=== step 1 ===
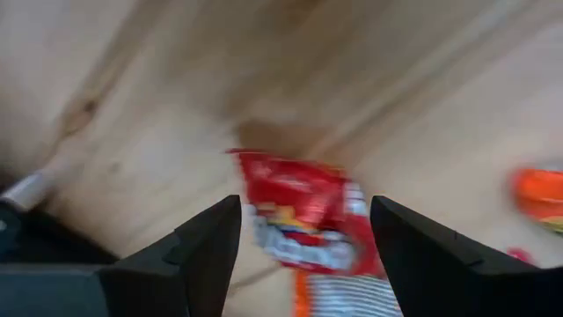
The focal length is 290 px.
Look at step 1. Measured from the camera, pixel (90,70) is ten centimetres away.
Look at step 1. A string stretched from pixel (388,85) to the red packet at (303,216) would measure six centimetres.
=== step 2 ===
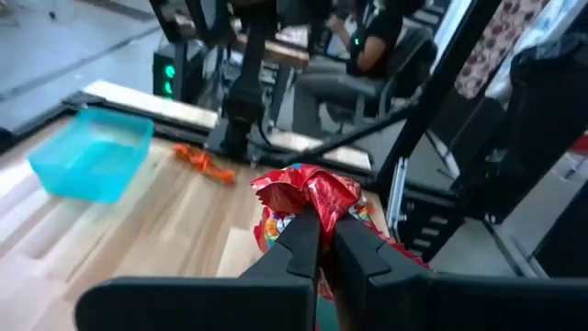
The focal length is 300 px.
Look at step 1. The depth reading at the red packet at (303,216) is ten centimetres.
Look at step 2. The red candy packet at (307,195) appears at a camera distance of ten centimetres.
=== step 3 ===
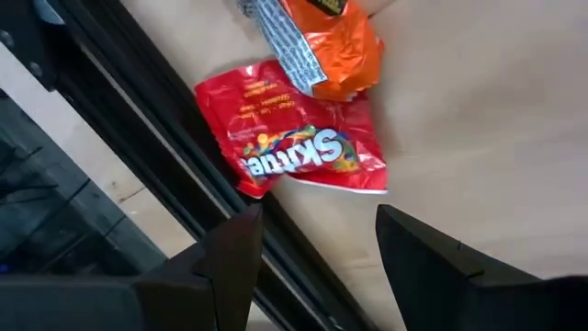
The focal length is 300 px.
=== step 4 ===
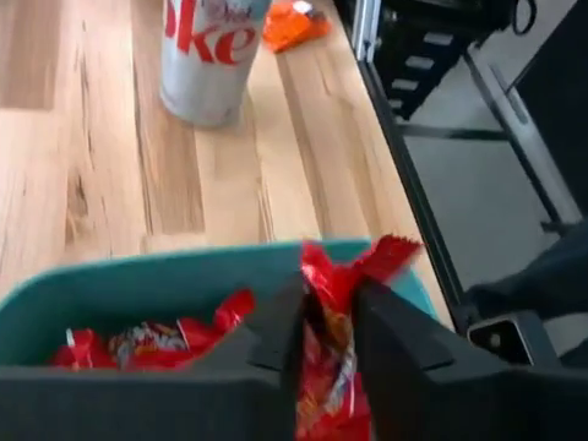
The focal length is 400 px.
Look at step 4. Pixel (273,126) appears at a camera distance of thirty-five centimetres.
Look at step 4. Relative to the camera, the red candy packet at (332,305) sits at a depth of ten centimetres.
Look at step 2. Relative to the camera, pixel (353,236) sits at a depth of eight centimetres.
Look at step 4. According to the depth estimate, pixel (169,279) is nineteen centimetres from the camera.
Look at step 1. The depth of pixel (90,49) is ten centimetres.
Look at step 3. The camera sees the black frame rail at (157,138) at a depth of seventeen centimetres.
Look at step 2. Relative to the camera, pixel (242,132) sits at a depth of sixty-six centimetres.
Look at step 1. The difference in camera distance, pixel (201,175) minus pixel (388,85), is two centimetres.
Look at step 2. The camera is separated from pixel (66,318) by thirty-four centimetres.
